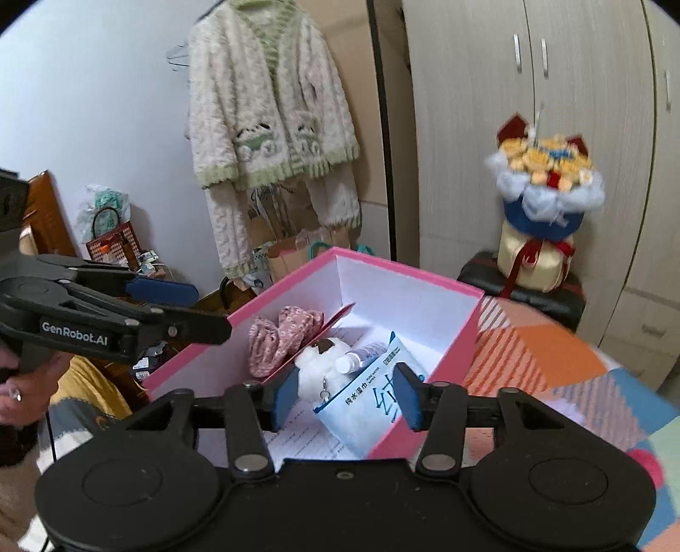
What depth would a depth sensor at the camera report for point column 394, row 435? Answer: Approx. 20 centimetres
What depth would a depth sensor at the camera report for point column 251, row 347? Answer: Approx. 34 centimetres
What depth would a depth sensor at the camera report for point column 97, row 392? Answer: Approx. 77 centimetres
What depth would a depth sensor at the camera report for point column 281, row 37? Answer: Approx. 72 centimetres
